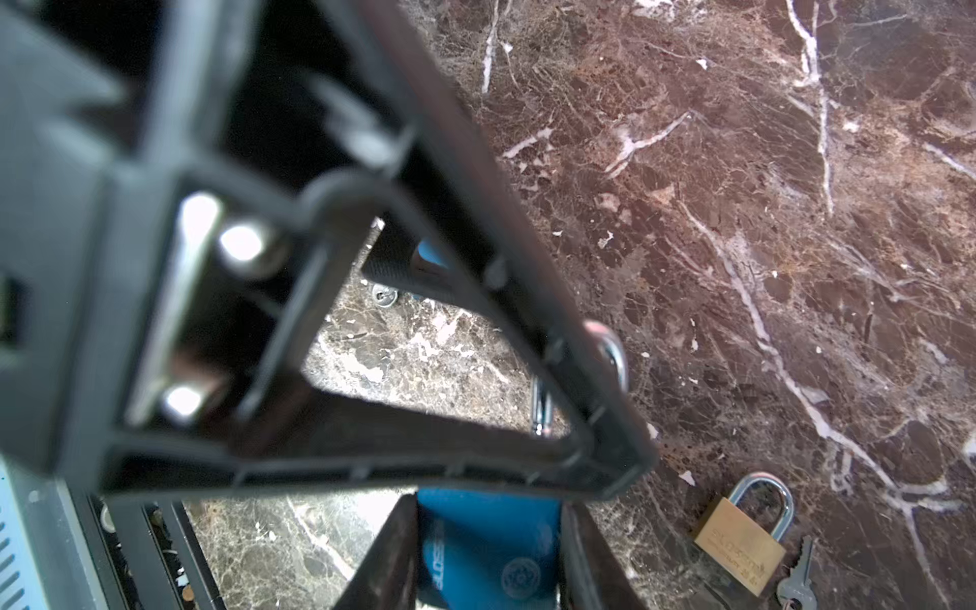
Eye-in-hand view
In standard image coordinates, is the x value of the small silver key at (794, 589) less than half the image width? no
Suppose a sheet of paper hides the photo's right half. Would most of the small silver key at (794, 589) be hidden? yes
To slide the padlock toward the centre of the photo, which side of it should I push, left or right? right
